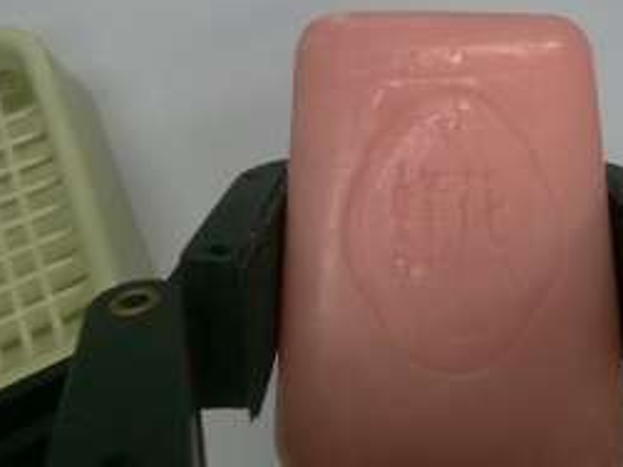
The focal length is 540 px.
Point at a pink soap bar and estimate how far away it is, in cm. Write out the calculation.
Position in the image: (450, 356)
Edges: (286, 239), (609, 239)
Apparent size = 609 - 286 = 323 px
Real size ~ 4.9 cm
Depth = focal length * real size / apparent size = 540 * 4.9 / 323 = 8.2 cm
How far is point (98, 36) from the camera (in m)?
0.219
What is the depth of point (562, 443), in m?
0.074
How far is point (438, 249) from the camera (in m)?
0.079
